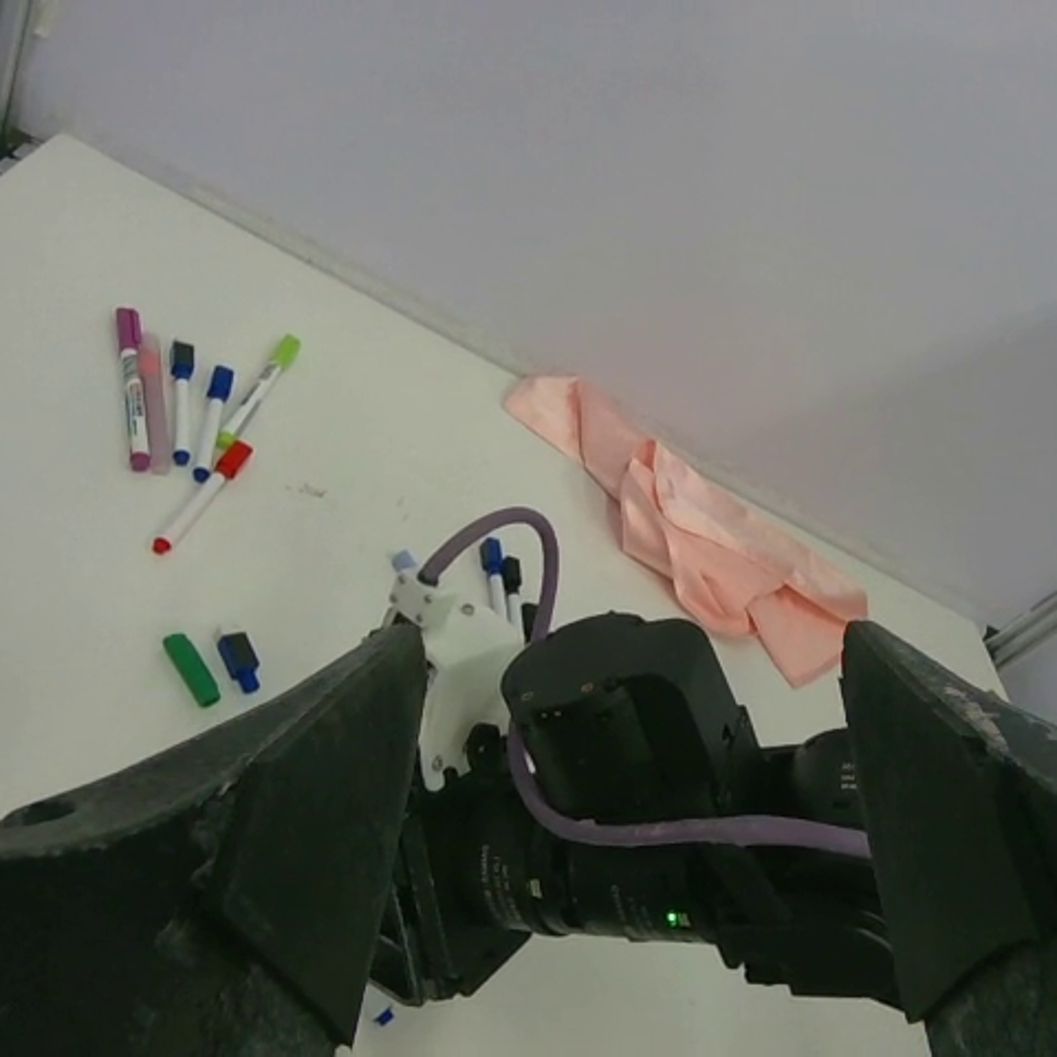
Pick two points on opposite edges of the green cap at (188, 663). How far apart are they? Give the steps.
Actual size ≈ 4.2 cm
Opposite edges: (172, 635), (212, 703)
Size in pixels = √((212 - 172)² + (703 - 635)²) = 79 px
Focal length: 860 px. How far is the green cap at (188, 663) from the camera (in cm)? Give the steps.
Depth = focal length · actual size / size in pixels = 860 · 4.2 / 79 = 45.7 cm
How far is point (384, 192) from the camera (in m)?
0.72
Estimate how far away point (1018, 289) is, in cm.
81.1
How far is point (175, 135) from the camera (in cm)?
67.6
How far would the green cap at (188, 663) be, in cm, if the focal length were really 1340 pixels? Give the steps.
Depth = focal length · actual size / size in pixels = 1340 · 4.2 / 79 = 71.2 cm
